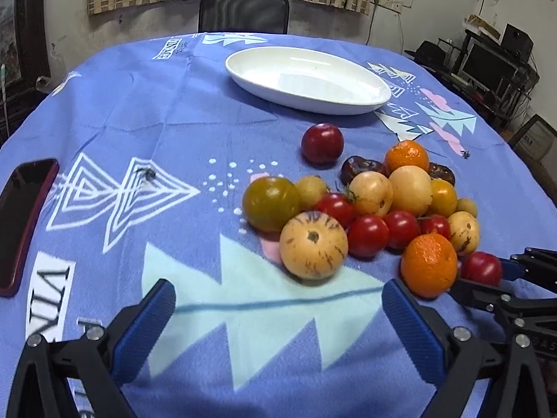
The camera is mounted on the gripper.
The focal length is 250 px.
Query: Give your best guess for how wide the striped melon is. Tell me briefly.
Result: It's about 4.1 cm across.
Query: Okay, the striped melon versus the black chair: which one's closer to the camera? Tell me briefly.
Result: The striped melon, it seems.
